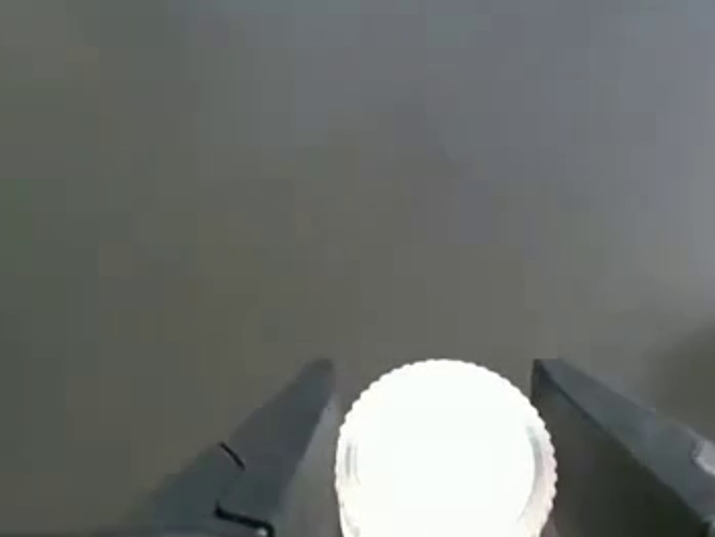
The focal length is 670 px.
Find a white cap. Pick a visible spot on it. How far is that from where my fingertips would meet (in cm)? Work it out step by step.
Where the fingertips would meet: pixel (455, 398), depth ≈ 10.9 cm
White cap: pixel (445, 468), depth ≈ 8.8 cm
Ahead = object depth − fingertip depth = 8.8 − 10.9 = -2.1 cm
Right of the fingertips ≈ -0.3 cm
Down from the fingertips ≈ 0.6 cm
Distance = √(ahead² + right² + down²) = √((-2.1)² + (-0.3)² + 0.6²) = 2.2 cm
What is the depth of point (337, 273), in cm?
20.4
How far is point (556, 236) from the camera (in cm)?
20.6
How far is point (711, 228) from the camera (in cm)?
20.5
